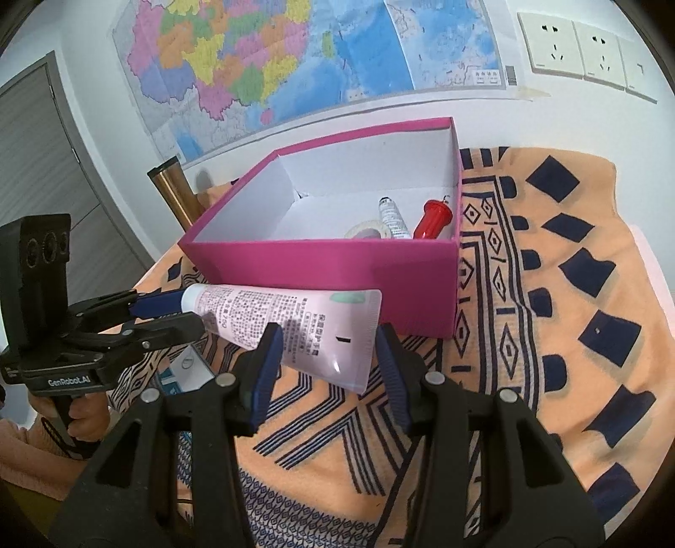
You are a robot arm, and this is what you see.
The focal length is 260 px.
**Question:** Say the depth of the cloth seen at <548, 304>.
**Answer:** 16.3 cm.

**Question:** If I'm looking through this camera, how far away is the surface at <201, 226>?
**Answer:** 30.2 cm.

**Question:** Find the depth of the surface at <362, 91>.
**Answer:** 32.4 cm.

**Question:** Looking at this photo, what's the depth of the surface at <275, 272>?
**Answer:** 21.8 cm.

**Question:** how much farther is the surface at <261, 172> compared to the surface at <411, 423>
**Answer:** 32.5 cm.

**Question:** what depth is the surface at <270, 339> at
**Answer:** 10.3 cm.

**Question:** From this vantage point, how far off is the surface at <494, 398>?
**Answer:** 6.4 cm.

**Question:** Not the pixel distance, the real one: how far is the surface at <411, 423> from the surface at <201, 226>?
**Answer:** 31.8 cm.

